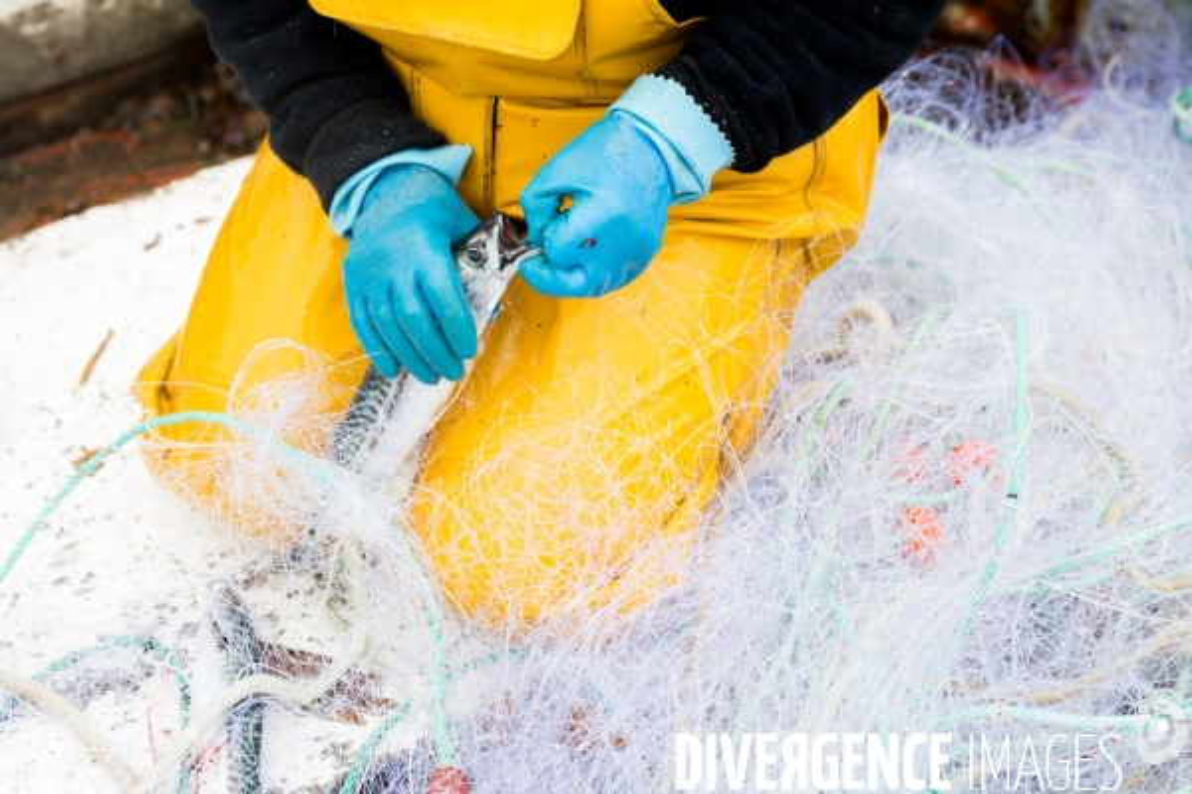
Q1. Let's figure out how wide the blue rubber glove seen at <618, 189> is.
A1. 10.0 centimetres

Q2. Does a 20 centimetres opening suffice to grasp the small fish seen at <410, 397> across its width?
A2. Yes

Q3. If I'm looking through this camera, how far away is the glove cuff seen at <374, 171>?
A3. 152.7 centimetres

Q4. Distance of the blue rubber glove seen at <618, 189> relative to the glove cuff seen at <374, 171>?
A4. 23.1 centimetres

